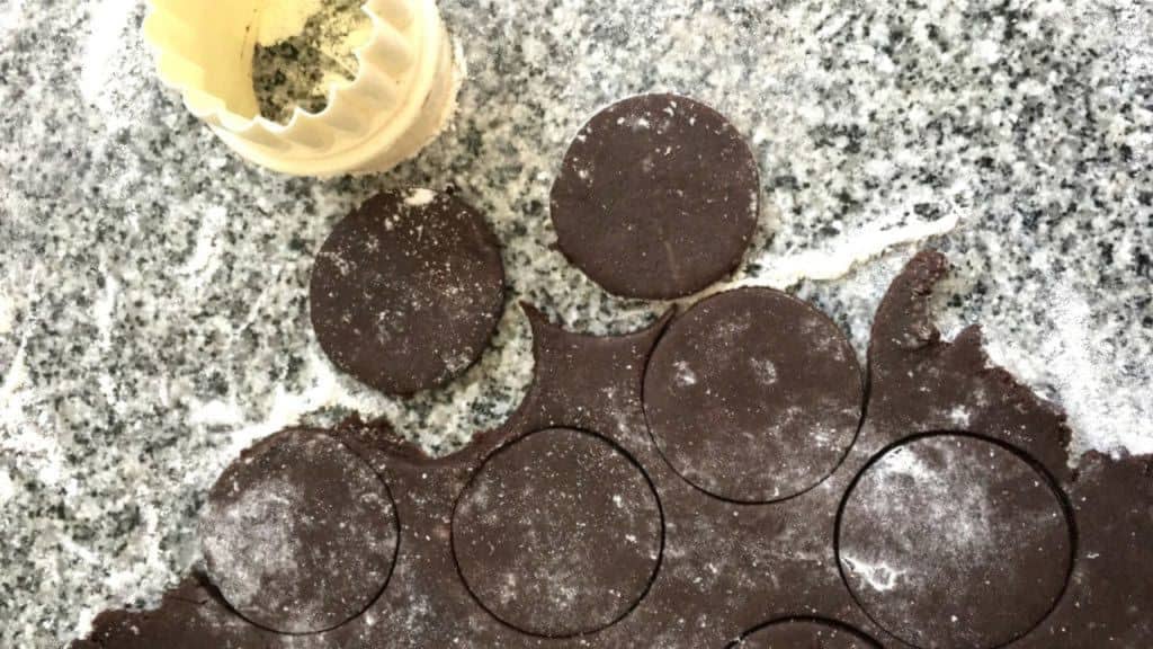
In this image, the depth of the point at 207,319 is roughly 18.3 inches.
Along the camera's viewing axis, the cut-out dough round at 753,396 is 17.4 inches out.
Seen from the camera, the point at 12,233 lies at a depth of 18.7 inches.
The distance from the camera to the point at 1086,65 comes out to 17.3 inches.
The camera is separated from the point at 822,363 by 17.3 inches.
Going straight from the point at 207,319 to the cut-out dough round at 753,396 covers 6.1 inches.
